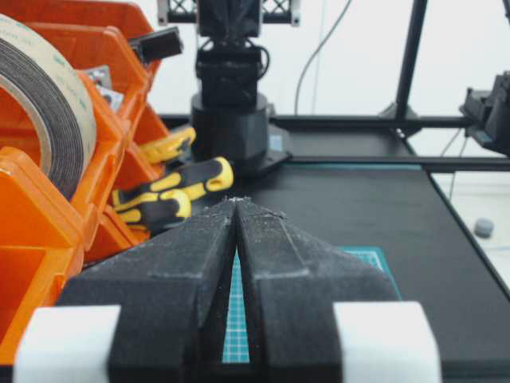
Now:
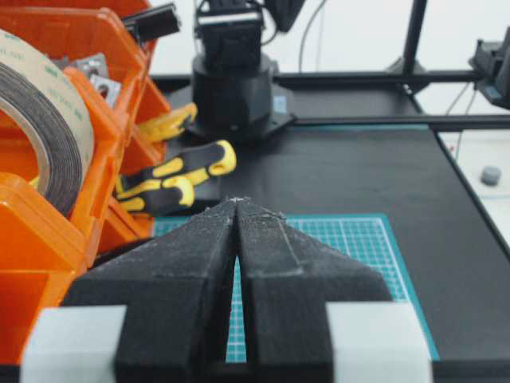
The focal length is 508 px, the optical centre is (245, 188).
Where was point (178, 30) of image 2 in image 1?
[180, 52]
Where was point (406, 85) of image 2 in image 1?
[398, 130]
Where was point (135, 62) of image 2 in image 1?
[137, 77]
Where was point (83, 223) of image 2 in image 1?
[82, 207]
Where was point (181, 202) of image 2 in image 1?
[177, 214]
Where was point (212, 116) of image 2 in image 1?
[209, 151]
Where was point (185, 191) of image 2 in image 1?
[182, 204]
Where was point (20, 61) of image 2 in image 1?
[30, 46]
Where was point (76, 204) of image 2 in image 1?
[76, 191]
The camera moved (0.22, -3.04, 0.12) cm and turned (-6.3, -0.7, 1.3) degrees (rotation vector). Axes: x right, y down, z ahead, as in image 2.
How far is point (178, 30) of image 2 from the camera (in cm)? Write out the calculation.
Match in image 1: (180, 52)
Lens distortion: small
With the camera's turn undone = (180, 52) rotated by (6.3, 0.7, -1.3) degrees = (180, -8)
Disparity in y = -8 − 30 = -38 px
Pixels from centre = -8 − 188 = -196 px
Depth = (focal length × move down − pixels from centre × move ahead) ÷ disparity = (508 × (-3.04) − (-196) × 0.12) ÷ (-38) = (-1544.32 − (-23.52)) ÷ (-38) = -1520.8 ÷ (-38) = 40.0 cm
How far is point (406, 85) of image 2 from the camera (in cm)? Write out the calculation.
Match in image 1: (398, 130)
Lens distortion: small
With the camera's turn undone = (398, 130) rotated by (6.3, 0.7, -1.3) degrees = (406, 68)
Disparity in y = 68 − 85 = -17 px
Pixels from centre = 68 − 188 = -120 px
Depth = (focal length × move down − pixels from centre × move ahead) ÷ disparity = (508 × (-3.04) − (-120) × 0.12) ÷ (-17) = (-1544.32 − (-14.4)) ÷ (-17) = -1529.92 ÷ (-17) = 90.0 cm
